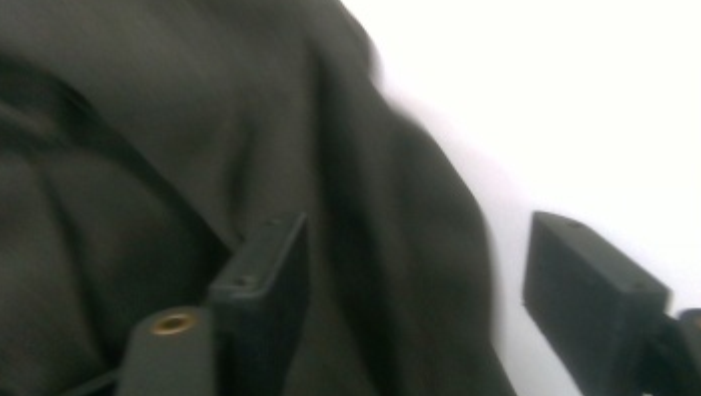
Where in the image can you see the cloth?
(105,123)

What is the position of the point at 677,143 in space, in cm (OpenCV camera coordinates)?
(17.4, -2.9, 22.1)

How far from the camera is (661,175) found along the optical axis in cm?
21.5

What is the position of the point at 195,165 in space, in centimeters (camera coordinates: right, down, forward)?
(-6.0, -1.3, 17.3)

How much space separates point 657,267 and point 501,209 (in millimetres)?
76

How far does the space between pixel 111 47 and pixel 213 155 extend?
5.4cm

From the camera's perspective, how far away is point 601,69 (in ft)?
0.830

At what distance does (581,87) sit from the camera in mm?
250

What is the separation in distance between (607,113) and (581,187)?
2.06 inches

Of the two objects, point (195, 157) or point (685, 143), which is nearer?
point (195, 157)

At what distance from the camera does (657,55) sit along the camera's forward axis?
25.0 centimetres

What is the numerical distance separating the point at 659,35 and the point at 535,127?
10.3cm

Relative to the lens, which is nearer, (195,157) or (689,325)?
(689,325)

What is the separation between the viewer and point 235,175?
0.579 ft

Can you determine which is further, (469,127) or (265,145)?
(469,127)

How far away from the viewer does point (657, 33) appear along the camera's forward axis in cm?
25.7

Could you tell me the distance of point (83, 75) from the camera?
16.8 centimetres

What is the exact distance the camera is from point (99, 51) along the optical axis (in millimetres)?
170
